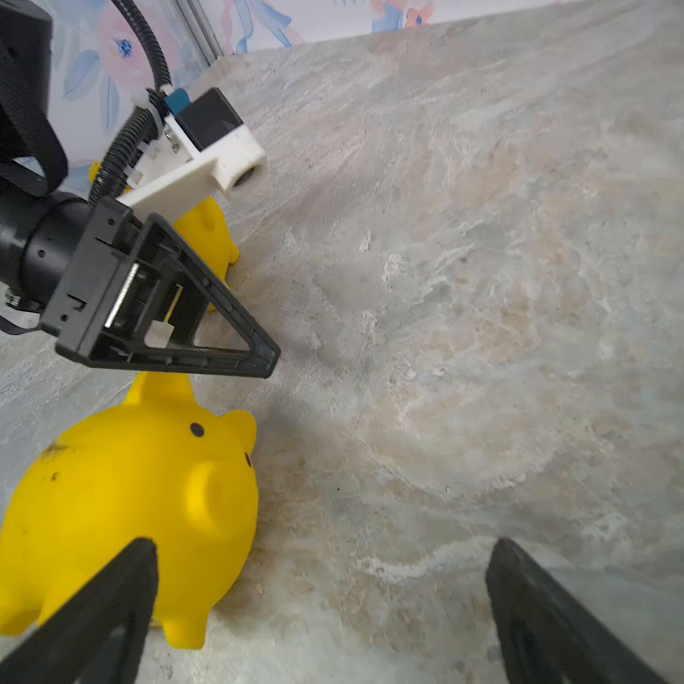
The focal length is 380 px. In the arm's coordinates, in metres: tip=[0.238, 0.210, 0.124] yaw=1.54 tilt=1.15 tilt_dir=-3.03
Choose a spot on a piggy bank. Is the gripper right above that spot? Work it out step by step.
Piggy bank: pixel (147, 471)
Going straight down, the gripper lands at: (403, 611)
Gap right in the picture ≈ -0.085 m
Gap up in the picture ≈ 0.038 m
Picture right, in the arm's axes = (cos(yaw), sin(yaw)) = (cos(1.54), sin(1.54)) = (0.031, 1.000)
Picture up, in the arm's axes = (-sin(yaw), cos(yaw)) = (-1.000, 0.031)
Move = gap right × picture right + gap up × picture up = -0.085 × (0.031, 1.000) + 0.038 × (-1.000, 0.031) = (-0.041, -0.084) m
Target = tip + move = (0.238, 0.210) + (-0.041, -0.084) = (0.197, 0.126) m
Distance to move = √((-0.041)² + (-0.084)²) = 0.093 m
Lined up (within 0.02 m)? 0.093 ≥ 0.02, so no
